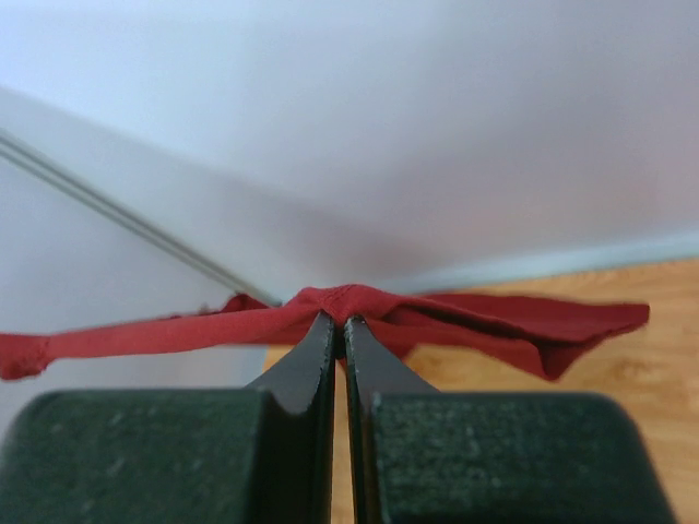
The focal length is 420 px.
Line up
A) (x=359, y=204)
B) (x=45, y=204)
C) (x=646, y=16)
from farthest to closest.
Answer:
(x=45, y=204) > (x=359, y=204) > (x=646, y=16)

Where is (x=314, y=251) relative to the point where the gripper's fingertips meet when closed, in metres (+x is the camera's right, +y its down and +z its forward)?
(-0.057, -0.036, 0.655)

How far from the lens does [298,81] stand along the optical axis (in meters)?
0.48

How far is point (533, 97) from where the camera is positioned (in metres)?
0.42

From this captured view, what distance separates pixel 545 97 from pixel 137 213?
0.75 metres

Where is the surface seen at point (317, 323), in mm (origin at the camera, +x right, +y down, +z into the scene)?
(-8, 19, 127)

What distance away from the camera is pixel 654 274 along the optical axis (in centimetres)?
57.5

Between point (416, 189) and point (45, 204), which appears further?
point (45, 204)

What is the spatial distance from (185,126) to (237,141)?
76 millimetres

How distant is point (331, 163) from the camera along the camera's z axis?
0.58 m

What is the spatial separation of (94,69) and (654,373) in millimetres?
807

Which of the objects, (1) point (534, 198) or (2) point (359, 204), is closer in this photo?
(1) point (534, 198)

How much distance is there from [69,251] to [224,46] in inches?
21.30

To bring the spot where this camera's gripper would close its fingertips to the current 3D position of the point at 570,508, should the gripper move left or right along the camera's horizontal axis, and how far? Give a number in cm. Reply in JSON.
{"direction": "right", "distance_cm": 1.6}

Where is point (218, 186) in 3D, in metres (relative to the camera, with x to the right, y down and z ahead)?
(-0.207, -0.122, 0.695)

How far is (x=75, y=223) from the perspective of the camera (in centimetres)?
79.5

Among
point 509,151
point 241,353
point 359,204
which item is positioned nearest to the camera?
point 509,151

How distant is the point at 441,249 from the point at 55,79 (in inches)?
24.12

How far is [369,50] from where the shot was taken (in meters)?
0.43

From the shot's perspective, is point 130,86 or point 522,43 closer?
point 522,43

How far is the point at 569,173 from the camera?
495 mm

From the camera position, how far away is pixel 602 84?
396mm

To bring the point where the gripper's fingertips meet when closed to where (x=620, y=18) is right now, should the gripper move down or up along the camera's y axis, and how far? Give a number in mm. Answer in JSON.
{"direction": "up", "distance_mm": 220}

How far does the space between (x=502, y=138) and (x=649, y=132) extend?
0.14 meters

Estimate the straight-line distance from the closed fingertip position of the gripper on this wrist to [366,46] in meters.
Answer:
0.36

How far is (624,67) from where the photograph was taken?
37.7 cm

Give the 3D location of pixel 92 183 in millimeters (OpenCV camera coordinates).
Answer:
(-469, -142, 778)
